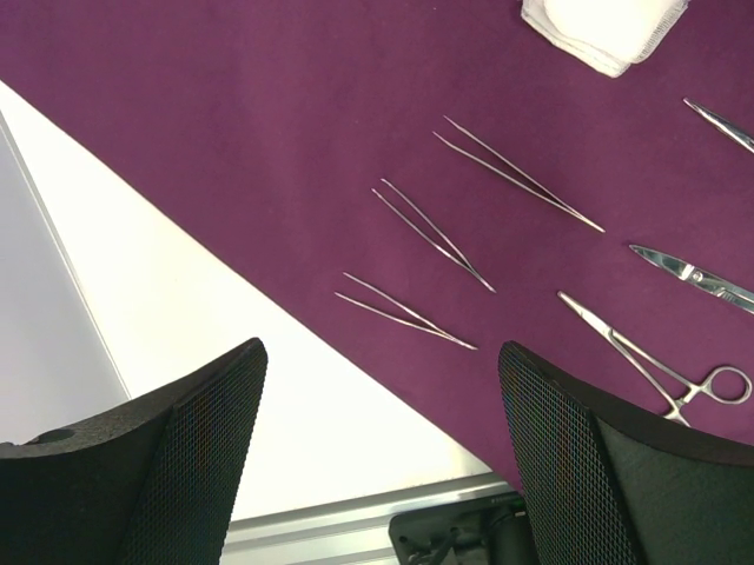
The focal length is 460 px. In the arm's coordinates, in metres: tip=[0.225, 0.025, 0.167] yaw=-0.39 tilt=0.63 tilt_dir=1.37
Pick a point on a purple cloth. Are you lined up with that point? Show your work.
Purple cloth: pixel (255, 117)
Spot straight below the gripper: (416, 260)
Gap right in the picture ≈ -0.103 m
Gap up in the picture ≈ 0.090 m
Picture right, in the arm's axes = (cos(yaw), sin(yaw)) = (cos(-0.39), sin(-0.39)) = (0.925, -0.380)
Picture up, in the arm's axes = (-sin(yaw), cos(yaw)) = (0.380, 0.925)
Move = gap right × picture right + gap up × picture up = -0.103 × (0.925, -0.380) + 0.090 × (0.380, 0.925) = (-0.061, 0.122) m
Target = tip + move = (0.225, 0.025) + (-0.061, 0.122) = (0.164, 0.147) m
Distance to move = √((-0.061)² + 0.122²) = 0.136 m
Lined up (within 0.02 m)? 0.136 ≥ 0.02, so no
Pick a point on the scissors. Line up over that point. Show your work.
Scissors: pixel (619, 341)
Spot straight below the gripper: (416, 260)
Gap right in the picture ≈ 0.133 m
Gap up in the picture ≈ -0.050 m
Picture right, in the arm's axes = (cos(yaw), sin(yaw)) = (cos(-0.39), sin(-0.39)) = (0.925, -0.380)
Picture up, in the arm's axes = (-sin(yaw), cos(yaw)) = (0.380, 0.925)
Move = gap right × picture right + gap up × picture up = 0.133 × (0.925, -0.380) + (-0.050) × (0.380, 0.925) = (0.104, -0.097) m
Target = tip + move = (0.225, 0.025) + (0.104, -0.097) = (0.329, -0.072) m
Distance to move = √(0.104² + (-0.097)²) = 0.142 m
Lined up before the move (within 0.02 m)? 0.142 ≥ 0.02, so no
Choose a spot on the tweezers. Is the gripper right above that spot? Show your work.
Tweezers: pixel (543, 193)
Spot straight below the gripper: (416, 260)
Gap right in the picture ≈ 0.076 m
Gap up in the picture ≈ 0.044 m
Picture right, in the arm's axes = (cos(yaw), sin(yaw)) = (cos(-0.39), sin(-0.39)) = (0.925, -0.380)
Picture up, in the arm's axes = (-sin(yaw), cos(yaw)) = (0.380, 0.925)
Move = gap right × picture right + gap up × picture up = 0.076 × (0.925, -0.380) + 0.044 × (0.380, 0.925) = (0.087, 0.012) m
Target = tip + move = (0.225, 0.025) + (0.087, 0.012) = (0.312, 0.037) m
Distance to move = √(0.087² + 0.012²) = 0.088 m
Lined up (within 0.02 m)? 0.088 ≥ 0.02, so no
